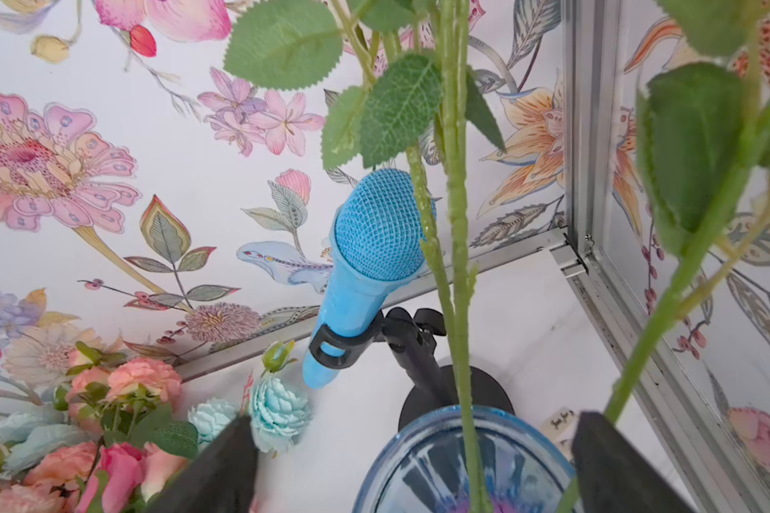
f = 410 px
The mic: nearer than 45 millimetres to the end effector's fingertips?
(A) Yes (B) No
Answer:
(B) No
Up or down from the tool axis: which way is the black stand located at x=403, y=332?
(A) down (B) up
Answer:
(A) down
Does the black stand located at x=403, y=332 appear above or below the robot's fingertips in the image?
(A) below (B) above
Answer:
(B) above
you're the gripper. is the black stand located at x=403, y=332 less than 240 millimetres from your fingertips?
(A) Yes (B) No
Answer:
(A) Yes
